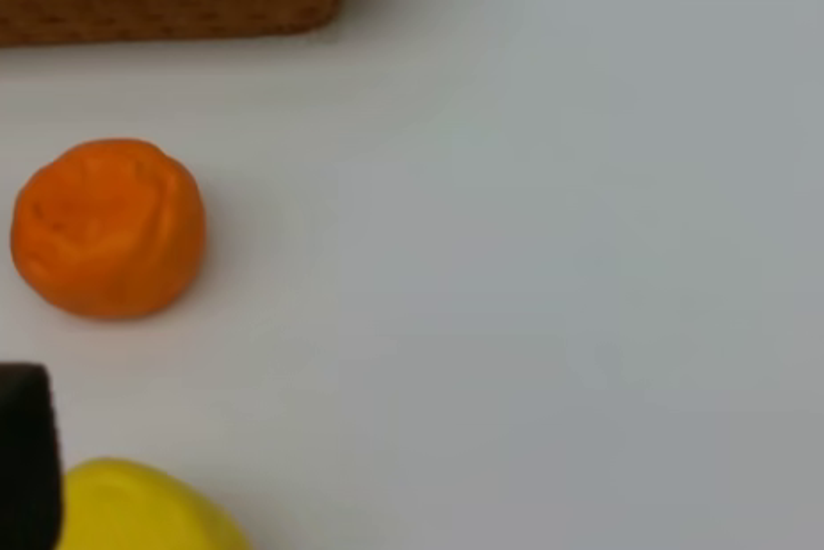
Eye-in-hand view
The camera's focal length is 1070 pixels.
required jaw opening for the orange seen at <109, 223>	7 cm
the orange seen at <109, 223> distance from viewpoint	42 cm
